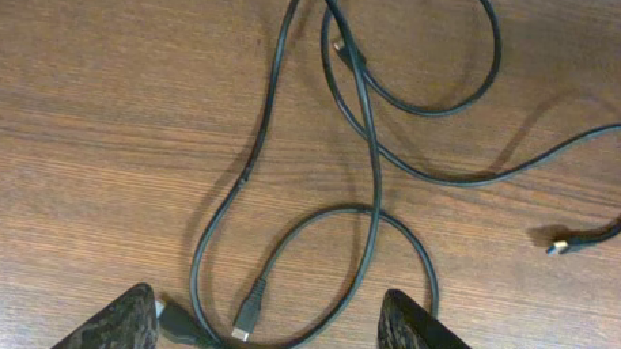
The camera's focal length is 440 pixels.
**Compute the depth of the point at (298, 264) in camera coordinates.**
0.341 metres

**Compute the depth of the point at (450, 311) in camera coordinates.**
0.355 metres

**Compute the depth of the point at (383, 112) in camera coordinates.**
0.363 metres

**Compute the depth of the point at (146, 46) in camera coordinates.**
0.339 metres

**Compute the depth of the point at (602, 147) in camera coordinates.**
0.387 metres

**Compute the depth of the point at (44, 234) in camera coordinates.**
0.315 metres

